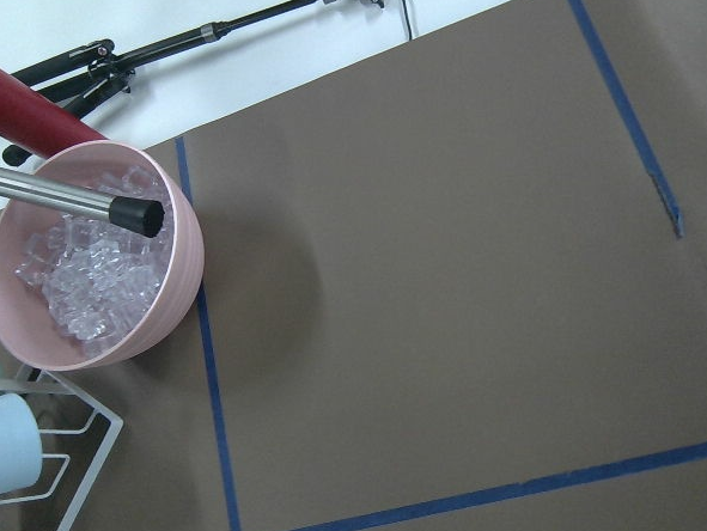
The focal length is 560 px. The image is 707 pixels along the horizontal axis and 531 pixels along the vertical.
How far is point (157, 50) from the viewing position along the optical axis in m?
0.709

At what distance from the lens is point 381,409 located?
443 millimetres

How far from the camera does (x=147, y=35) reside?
29.05 inches

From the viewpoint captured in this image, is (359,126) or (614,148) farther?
(359,126)

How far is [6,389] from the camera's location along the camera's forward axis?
0.467 meters

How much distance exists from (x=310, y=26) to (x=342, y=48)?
2.19 inches

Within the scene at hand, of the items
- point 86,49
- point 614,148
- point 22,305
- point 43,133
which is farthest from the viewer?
point 86,49

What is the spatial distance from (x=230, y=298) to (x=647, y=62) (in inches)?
15.99

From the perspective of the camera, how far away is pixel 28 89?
2.047 ft

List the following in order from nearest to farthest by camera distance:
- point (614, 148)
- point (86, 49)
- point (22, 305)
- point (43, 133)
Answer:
1. point (614, 148)
2. point (22, 305)
3. point (43, 133)
4. point (86, 49)

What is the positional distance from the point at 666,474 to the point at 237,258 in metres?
0.384

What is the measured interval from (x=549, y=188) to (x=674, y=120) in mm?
106

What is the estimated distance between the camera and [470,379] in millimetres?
427

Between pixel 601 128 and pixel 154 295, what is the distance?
389mm

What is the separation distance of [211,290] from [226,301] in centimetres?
2.1

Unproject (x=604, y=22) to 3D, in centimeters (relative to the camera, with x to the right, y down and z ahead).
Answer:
(21.2, -20.5, 46.8)

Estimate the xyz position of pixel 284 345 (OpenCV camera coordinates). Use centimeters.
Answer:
(-6.0, 6.9, 48.4)

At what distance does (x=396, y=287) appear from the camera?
46.5cm

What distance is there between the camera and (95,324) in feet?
1.550

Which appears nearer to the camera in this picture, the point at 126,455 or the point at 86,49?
the point at 126,455

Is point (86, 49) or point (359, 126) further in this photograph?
point (86, 49)

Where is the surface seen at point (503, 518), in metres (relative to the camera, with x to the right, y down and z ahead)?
(0.107, 0.182, 0.395)

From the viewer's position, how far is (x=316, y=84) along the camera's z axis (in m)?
0.545
